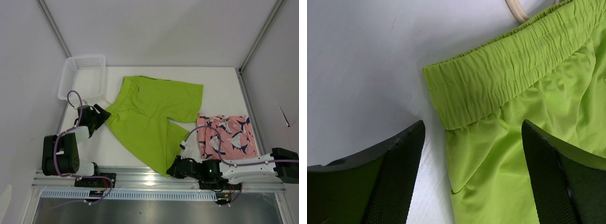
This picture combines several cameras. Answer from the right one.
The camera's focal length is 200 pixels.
**Robot, how far forward along the gripper's axis is the cream drawstring at <511, 1> from your fingertips?**
about 112 millimeters

**I want to know the distance between the gripper fingertips and the green fabric at <555, 79>.**
about 112 millimeters

**By how much, and which way, is the cream drawstring at <511, 1> off to the side of the gripper?**
38 millimeters right

